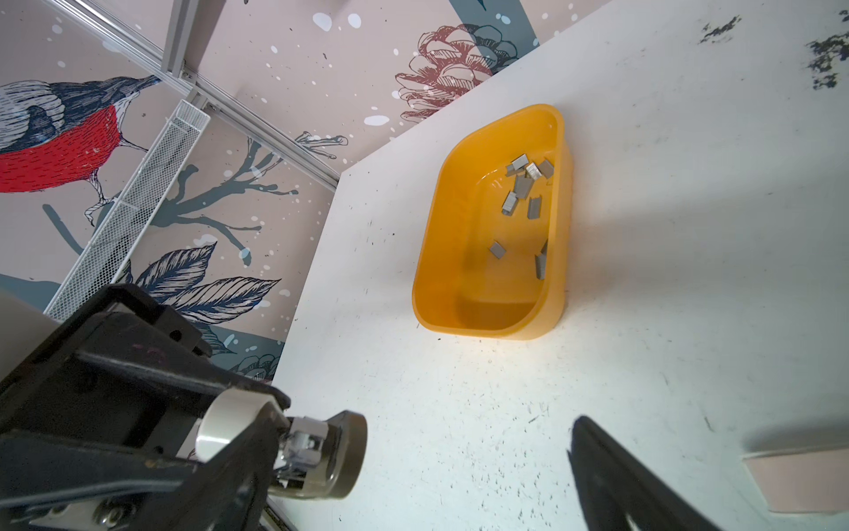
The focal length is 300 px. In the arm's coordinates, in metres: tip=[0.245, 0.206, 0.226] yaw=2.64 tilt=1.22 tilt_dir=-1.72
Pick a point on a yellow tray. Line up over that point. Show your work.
Yellow tray: at (482, 295)
Spot straight below the gripper: (618, 459)
Error right in the picture ≈ -0.089 m
Error up in the picture ≈ 0.161 m
Picture right, in the arm's axes = (cos(yaw), sin(yaw)) = (cos(2.64), sin(2.64)) = (-0.877, 0.481)
Picture up, in the arm's axes = (-sin(yaw), cos(yaw)) = (-0.481, -0.877)
Move = error right · picture right + error up · picture up = -0.089 · (-0.877, 0.481) + 0.161 · (-0.481, -0.877) = (0.001, -0.184) m
Goal = tip + move = (0.245, 0.206) + (0.001, -0.184) = (0.246, 0.022) m
Distance to move = √(0.001² + (-0.184)²) = 0.184 m
Lined up already (within 0.02 m)? 0.184 ≥ 0.02, so no
